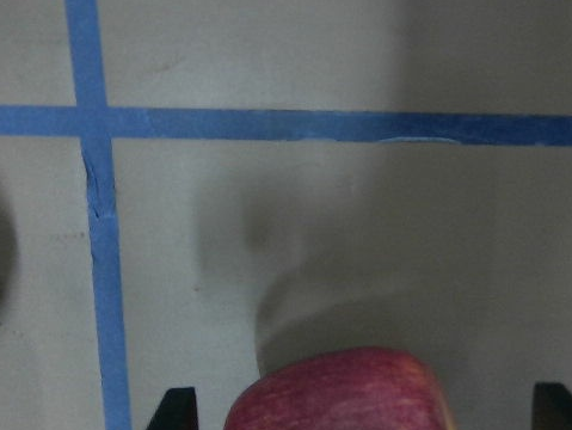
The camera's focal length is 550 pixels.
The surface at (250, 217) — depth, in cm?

~19 cm

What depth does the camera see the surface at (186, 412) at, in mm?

~140 mm

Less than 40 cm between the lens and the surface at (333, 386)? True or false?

True

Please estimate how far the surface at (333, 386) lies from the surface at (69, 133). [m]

~0.12 m

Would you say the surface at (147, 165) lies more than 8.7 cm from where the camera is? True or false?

True

